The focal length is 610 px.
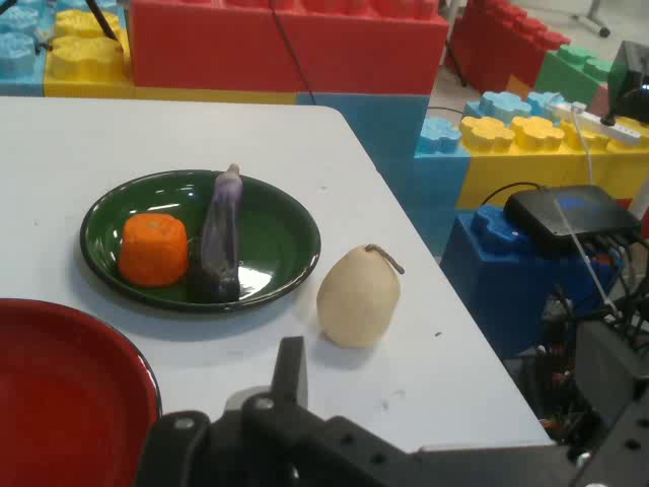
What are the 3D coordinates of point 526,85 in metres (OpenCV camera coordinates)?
(0.781, -0.611, 2.399)

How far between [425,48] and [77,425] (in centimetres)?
102.8

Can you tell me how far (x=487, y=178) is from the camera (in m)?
1.51

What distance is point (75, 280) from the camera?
0.56 meters

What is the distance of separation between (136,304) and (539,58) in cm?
215.4

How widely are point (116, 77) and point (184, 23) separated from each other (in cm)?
16.7

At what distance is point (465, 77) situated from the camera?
281.1 cm

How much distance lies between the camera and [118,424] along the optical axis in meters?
0.43

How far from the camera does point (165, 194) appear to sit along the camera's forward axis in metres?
0.66

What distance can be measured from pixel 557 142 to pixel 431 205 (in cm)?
35.8

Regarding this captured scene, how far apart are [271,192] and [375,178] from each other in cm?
17.9

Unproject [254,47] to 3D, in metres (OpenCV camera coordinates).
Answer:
(-0.131, -0.360, 1.131)

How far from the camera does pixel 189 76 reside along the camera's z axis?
44.43 inches

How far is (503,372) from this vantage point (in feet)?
1.82

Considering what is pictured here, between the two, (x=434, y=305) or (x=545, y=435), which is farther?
(x=434, y=305)

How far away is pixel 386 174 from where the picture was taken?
1406 mm

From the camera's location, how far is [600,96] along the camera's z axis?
2015 mm

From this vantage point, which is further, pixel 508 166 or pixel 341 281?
pixel 508 166

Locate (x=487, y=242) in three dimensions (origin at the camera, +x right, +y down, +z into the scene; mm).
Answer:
(303, 0, 1150)

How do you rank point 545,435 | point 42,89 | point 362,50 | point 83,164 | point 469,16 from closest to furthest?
point 545,435
point 83,164
point 42,89
point 362,50
point 469,16

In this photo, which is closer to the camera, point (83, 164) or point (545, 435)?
point (545, 435)

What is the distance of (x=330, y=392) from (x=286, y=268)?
148 mm

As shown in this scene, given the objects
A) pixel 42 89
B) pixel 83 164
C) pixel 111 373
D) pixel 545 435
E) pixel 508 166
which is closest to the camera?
pixel 111 373
